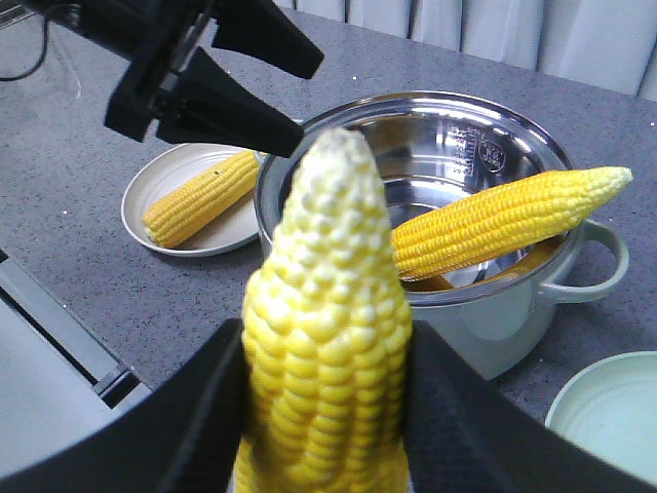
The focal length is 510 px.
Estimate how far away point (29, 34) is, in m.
0.974
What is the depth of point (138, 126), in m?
0.257
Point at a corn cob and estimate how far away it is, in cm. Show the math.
Position in the image: (197, 202)
Edge pixels: (191, 180), (215, 217)
Size in the image = √((215 − 191)² + (217 − 180)²) = 44 px
Physical size ≈ 4.6 cm
Depth = focal length × physical size ÷ size in the image = 510 × 4.6 ÷ 44 = 53.3 cm
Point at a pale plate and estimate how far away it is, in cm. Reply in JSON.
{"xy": [183, 161], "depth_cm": 62.6}
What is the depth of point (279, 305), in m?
0.100
